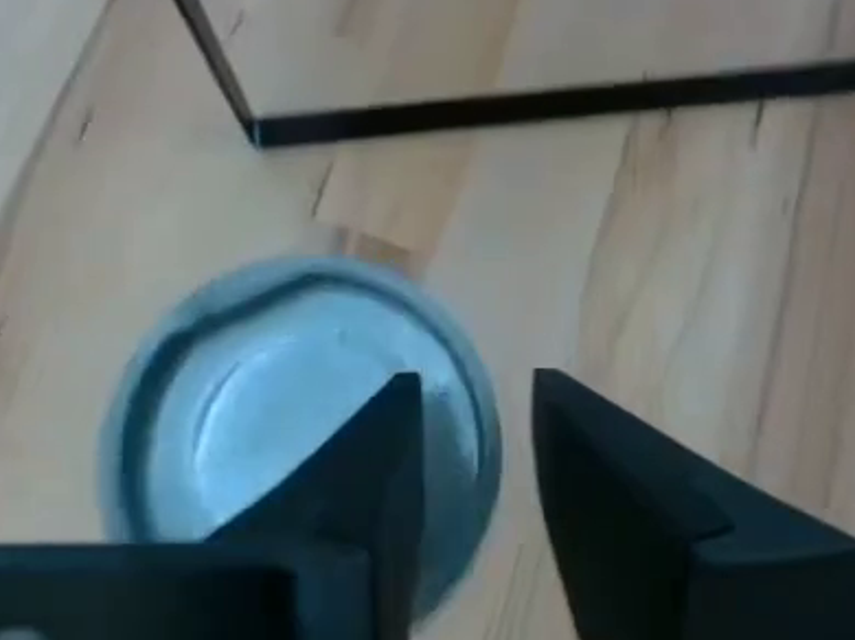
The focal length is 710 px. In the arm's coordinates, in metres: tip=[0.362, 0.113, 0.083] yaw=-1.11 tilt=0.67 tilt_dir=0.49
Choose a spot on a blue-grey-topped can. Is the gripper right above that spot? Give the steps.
Blue-grey-topped can: at (264, 360)
Going straight down, the gripper lands at: (458, 453)
Offset right in the picture ≈ -0.035 m
Offset up in the picture ≈ 0.010 m
Picture right, in the arm's axes = (cos(yaw), sin(yaw)) = (cos(-1.11), sin(-1.11)) = (0.445, -0.896)
Picture up, in the arm's axes = (-sin(yaw), cos(yaw)) = (0.896, 0.445)
Move = offset right × picture right + offset up × picture up = -0.035 × (0.445, -0.896) + 0.010 × (0.896, 0.445) = (-0.007, 0.036) m
New position = tip + move = (0.362, 0.113) + (-0.007, 0.036) = (0.355, 0.149) m
Length of the move = √((-0.007)² + 0.036²) = 0.037 m
Lined up (within 0.02 m)? 0.037 ≥ 0.02, so no
